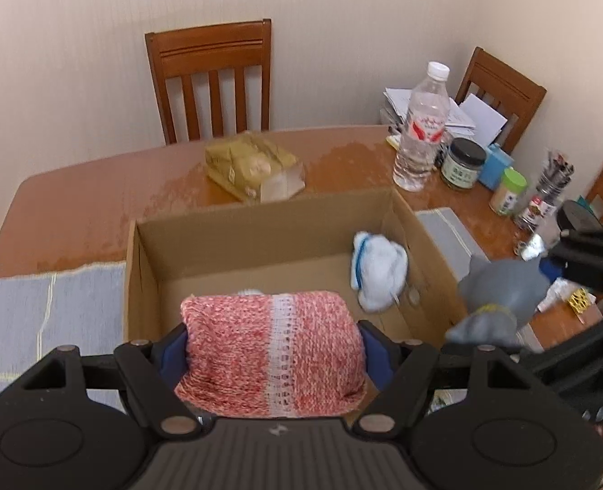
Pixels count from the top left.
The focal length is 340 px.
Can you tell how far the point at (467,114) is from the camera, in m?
Roughly 1.169 m.
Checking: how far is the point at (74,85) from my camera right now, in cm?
Roughly 80.9 cm.
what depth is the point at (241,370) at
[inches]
Roughly 4.9 in.
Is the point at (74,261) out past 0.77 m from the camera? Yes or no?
No.
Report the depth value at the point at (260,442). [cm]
Roughly 5.2 cm.
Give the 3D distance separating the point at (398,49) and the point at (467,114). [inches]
Roughly 14.8 in.
